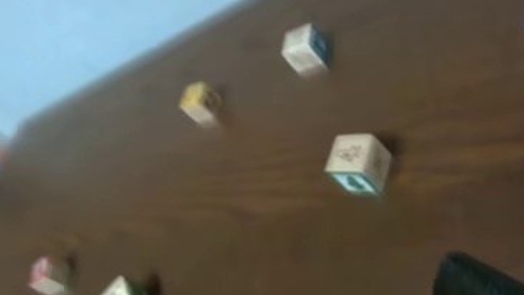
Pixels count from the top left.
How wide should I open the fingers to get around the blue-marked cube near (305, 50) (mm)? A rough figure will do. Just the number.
48
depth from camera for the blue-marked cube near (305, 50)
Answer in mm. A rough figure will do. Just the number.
439
